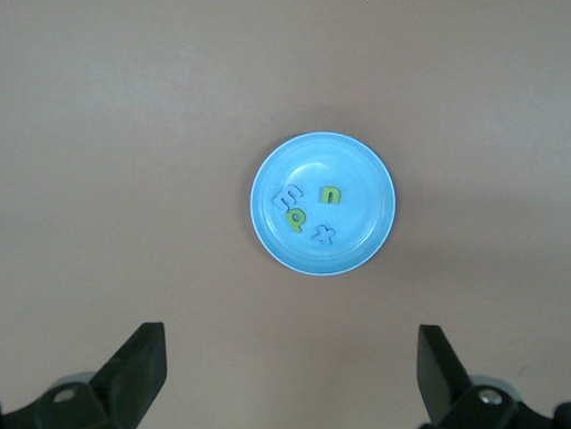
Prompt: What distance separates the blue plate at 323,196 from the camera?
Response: 60.8cm

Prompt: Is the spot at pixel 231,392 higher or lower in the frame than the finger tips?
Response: lower

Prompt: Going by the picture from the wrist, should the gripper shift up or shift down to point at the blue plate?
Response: up

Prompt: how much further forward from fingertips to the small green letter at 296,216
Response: 44.3cm

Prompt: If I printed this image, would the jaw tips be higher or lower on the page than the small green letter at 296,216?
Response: lower

